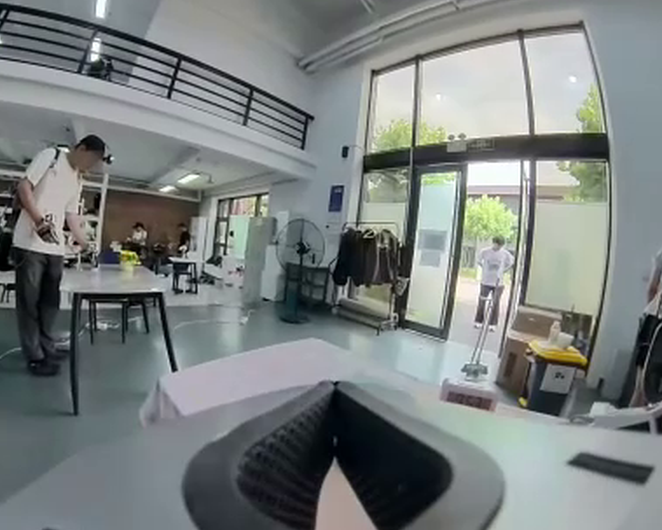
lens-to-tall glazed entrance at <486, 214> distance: 3.12 m
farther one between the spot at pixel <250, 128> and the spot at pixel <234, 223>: the spot at pixel <234, 223>
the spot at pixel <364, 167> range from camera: 4.33 m
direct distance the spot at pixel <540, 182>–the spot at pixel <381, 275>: 2.39 m
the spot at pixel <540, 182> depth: 2.62 m
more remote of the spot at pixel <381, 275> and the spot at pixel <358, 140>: the spot at pixel <358, 140>
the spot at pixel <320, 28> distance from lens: 4.41 m
